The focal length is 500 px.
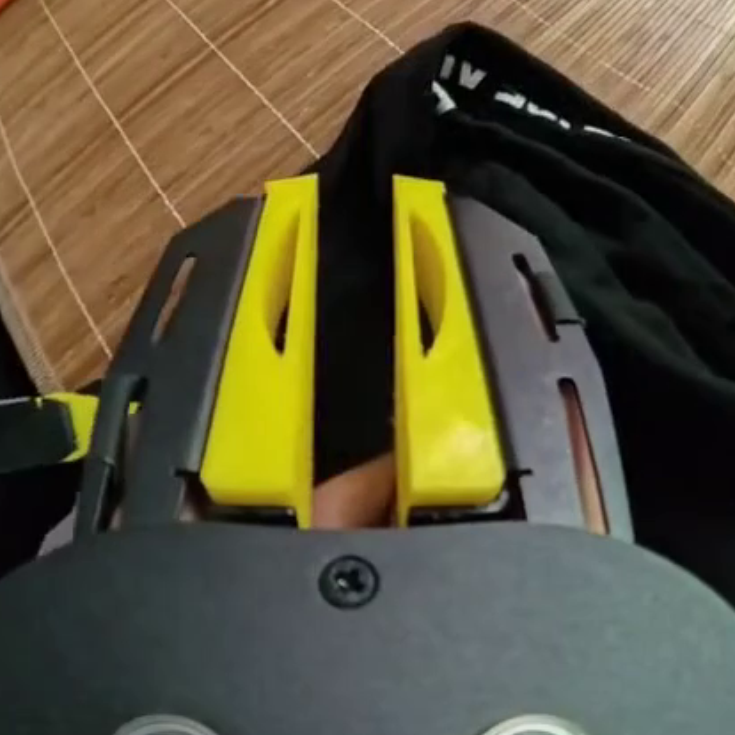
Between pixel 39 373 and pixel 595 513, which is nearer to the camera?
pixel 595 513

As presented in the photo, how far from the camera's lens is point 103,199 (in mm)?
259

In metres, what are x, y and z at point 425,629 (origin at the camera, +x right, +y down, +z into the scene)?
(0.006, 0.029, 0.052)

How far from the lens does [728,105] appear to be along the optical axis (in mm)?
207

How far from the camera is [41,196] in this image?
0.877ft

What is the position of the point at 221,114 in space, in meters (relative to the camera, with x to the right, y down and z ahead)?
(-0.086, -0.141, 0.251)

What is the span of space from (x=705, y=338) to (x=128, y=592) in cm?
20.5

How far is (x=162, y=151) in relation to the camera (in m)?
0.255

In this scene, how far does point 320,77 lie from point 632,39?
0.187 m

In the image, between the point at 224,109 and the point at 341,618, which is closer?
the point at 341,618

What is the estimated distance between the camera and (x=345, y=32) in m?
0.242

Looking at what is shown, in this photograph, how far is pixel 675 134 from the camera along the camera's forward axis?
8.35 inches

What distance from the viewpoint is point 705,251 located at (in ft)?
0.589

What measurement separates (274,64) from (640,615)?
0.969 feet

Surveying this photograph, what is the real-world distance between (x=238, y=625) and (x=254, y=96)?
271mm

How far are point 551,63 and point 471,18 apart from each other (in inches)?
2.16

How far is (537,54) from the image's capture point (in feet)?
0.738

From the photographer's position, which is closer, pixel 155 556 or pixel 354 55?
pixel 155 556

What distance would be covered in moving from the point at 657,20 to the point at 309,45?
21.6cm

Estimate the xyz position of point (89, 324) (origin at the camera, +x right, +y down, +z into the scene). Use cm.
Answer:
(-15.6, -1.7, 25.6)

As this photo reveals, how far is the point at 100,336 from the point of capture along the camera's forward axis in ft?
0.836
